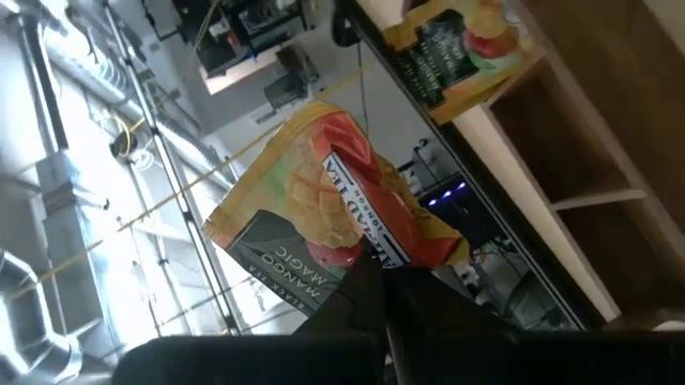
Can you tell how far the orange tea sachet at pixel (333, 209) is from the camera, in m? A rough figure will do.
Answer: 0.1 m
Tell me: point (155, 285) or point (102, 342), which is nearer the camera?
Answer: point (102, 342)
Give me the range from the camera to point (285, 27). (in m) A rough figure will do.
Answer: 3.9 m
farther from camera: point (364, 94) or point (76, 219)?
Answer: point (364, 94)
